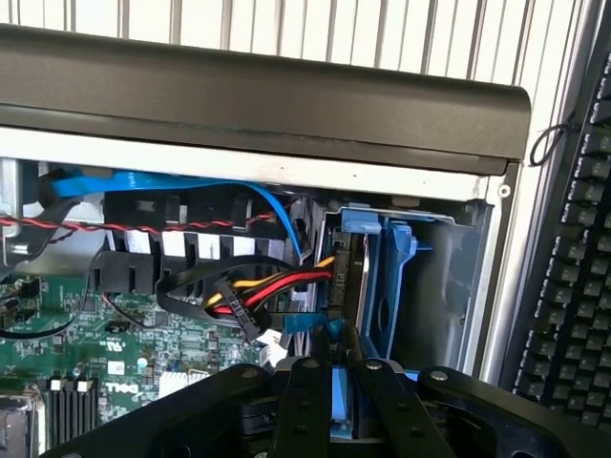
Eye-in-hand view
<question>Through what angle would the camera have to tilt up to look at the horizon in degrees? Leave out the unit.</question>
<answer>80</answer>
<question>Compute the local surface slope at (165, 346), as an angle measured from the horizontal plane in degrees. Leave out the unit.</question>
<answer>1</answer>
